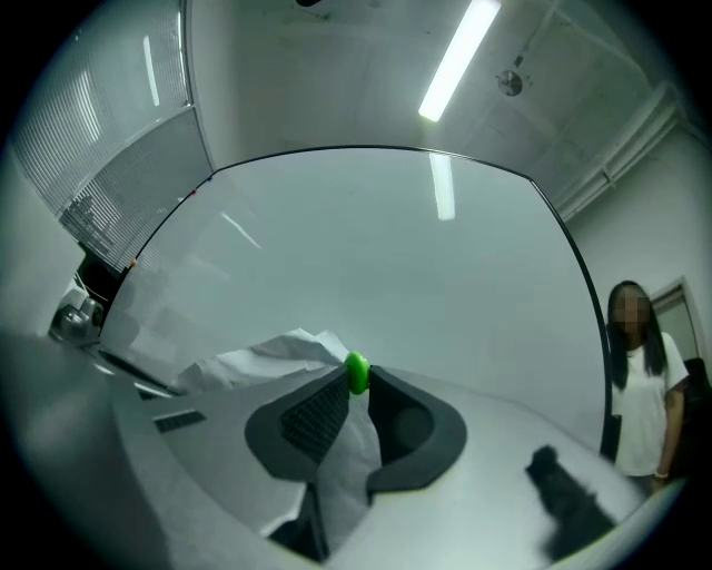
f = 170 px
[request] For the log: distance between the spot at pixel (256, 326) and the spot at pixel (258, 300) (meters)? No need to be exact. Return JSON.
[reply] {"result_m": 0.03}
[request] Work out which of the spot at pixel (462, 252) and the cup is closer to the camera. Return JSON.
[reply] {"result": null}
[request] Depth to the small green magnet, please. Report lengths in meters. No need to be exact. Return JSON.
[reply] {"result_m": 0.11}
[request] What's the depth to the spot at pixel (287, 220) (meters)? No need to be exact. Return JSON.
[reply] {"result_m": 0.25}
